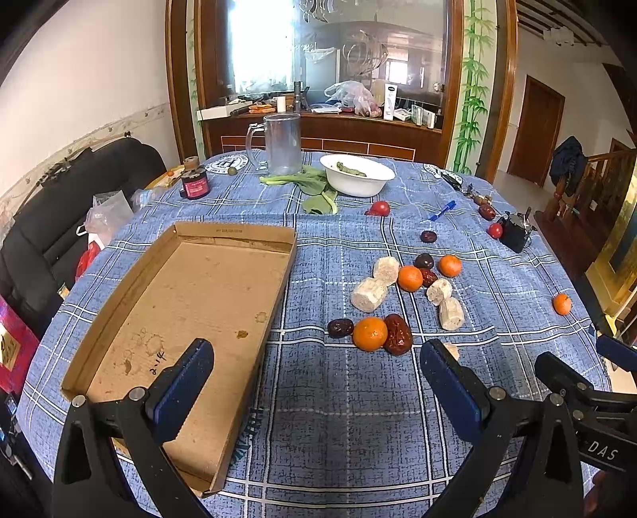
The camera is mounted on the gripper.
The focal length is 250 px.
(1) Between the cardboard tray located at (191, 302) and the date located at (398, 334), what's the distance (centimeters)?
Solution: Roughly 23.5 cm.
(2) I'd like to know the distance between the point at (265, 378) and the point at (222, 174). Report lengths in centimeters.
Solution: Roughly 53.3 cm.
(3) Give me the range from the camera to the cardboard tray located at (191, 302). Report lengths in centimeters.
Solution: Roughly 26.6 cm.
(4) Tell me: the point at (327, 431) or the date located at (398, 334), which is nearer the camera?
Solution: The point at (327, 431).
